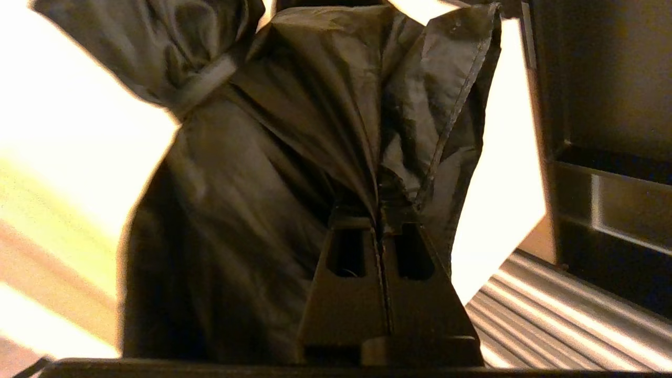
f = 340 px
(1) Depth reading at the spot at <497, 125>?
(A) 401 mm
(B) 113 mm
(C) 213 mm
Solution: A
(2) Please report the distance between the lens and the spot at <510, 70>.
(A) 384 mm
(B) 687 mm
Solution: A
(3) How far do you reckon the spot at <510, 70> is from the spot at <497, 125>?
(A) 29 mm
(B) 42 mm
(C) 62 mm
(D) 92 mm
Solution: C
